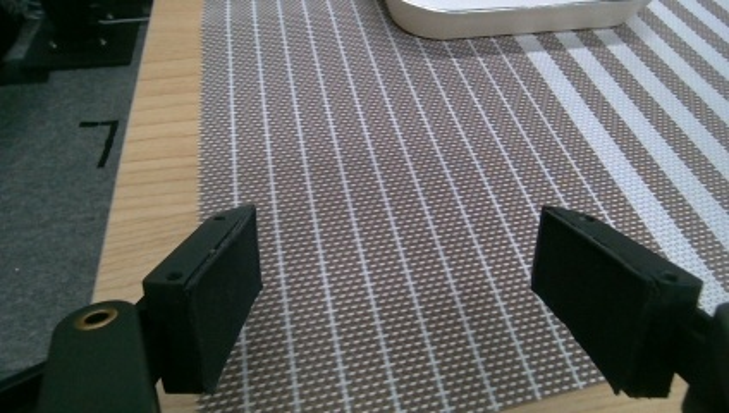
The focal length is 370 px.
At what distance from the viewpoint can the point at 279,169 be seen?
0.448 ft

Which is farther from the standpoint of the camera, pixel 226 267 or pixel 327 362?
pixel 327 362

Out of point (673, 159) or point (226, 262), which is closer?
point (226, 262)

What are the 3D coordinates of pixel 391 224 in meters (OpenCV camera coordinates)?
(0.009, 0.006, 0.127)

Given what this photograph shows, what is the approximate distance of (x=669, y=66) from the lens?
182 millimetres

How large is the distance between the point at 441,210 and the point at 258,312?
6.8cm

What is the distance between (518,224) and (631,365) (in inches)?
2.66

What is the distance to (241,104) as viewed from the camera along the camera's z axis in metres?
0.15

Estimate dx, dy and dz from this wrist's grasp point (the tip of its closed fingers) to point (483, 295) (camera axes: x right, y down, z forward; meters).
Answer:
(0.027, 0.020, 0.001)

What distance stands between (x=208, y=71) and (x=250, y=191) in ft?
0.23

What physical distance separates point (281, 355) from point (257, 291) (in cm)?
1.9

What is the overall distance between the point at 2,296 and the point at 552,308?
1002mm

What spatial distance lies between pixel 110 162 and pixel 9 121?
32.1 centimetres

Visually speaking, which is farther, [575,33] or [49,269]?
[49,269]

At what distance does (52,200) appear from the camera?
84.7 centimetres

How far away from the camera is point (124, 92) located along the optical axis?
3.428 feet

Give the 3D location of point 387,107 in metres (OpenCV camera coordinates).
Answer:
(0.010, -0.041, 0.156)

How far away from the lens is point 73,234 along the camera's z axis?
80.5cm

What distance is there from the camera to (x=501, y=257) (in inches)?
4.80

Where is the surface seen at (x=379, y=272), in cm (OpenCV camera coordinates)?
(0.4, 2.1, 11.7)

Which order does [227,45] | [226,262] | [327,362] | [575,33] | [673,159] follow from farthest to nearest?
1. [575,33]
2. [227,45]
3. [673,159]
4. [327,362]
5. [226,262]

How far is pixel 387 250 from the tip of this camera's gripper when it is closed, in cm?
1.1

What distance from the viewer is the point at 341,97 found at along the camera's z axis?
6.22 inches

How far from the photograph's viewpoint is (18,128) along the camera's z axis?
0.95 m

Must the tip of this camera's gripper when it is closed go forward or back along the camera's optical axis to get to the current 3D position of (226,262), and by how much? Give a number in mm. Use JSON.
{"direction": "back", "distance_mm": 39}

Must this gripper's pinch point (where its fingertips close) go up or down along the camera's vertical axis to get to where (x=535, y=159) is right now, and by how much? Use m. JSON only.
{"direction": "up", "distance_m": 0.026}

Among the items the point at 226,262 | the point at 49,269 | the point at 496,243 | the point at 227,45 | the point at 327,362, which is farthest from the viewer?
the point at 49,269
